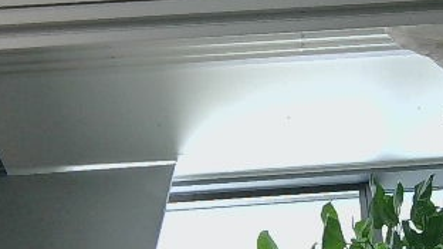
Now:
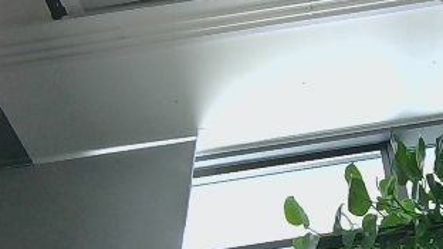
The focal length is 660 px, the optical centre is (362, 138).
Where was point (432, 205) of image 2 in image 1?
out of view
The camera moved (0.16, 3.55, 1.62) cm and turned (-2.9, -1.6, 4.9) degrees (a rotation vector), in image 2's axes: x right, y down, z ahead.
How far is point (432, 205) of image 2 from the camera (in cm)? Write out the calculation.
Match in image 1: out of view, so can't triangulate
Depth by eye ≈ 320.9 cm
